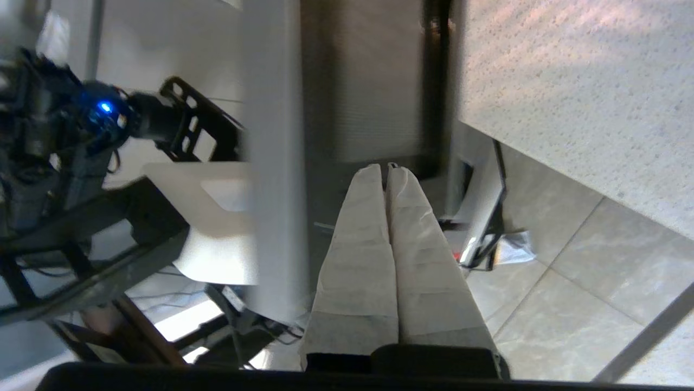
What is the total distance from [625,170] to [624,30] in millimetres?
122

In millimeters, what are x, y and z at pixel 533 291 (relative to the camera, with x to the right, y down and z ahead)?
(610, 312, 1137)

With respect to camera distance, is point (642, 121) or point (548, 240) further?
point (548, 240)

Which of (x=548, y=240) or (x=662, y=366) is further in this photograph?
(x=548, y=240)

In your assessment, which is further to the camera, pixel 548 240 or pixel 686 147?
pixel 548 240

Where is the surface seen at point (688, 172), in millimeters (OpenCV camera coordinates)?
(287, -20, 288)

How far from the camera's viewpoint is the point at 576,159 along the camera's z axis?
0.329m

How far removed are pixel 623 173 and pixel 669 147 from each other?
1.46 inches

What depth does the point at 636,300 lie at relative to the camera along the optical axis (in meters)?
0.988

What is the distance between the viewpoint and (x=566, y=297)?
3.551 feet

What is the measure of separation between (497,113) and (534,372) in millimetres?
1177

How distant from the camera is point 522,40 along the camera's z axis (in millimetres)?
335

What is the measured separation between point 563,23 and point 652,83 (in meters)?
0.091

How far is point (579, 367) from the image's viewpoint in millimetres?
1097

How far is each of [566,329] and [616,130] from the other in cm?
103.4

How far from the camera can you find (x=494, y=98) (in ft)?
1.172

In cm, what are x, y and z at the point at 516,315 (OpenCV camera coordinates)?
(57.8, 40.8, 118.0)

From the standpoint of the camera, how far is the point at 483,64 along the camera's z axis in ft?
1.172

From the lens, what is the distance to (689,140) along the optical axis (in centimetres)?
28.5

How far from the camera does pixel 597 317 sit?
1043mm

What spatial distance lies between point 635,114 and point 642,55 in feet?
0.162
